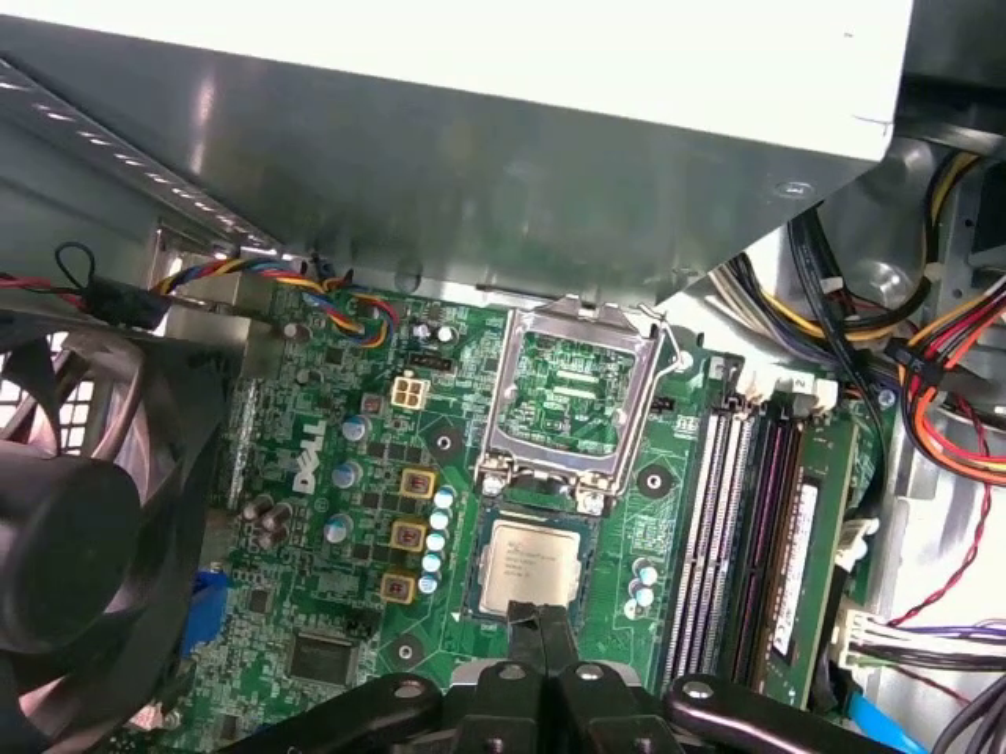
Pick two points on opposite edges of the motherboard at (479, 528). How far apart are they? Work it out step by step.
True size ≈ 19.6 cm
Edge pixels: (220, 520), (837, 540)
Apparent size = sqrt((837 - 220)^2 + (540 - 520)^2) = 617 px
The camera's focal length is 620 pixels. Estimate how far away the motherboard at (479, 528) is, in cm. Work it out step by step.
Depth = focal length * true size / apparent size = 620 * 19.6 / 617 = 19.7 cm
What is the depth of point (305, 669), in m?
0.219
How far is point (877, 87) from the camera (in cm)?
7.9
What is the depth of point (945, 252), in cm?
22.4
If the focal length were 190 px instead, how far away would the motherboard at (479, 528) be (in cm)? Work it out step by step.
Depth = focal length * true size / apparent size = 190 * 19.6 / 617 = 6.0 cm
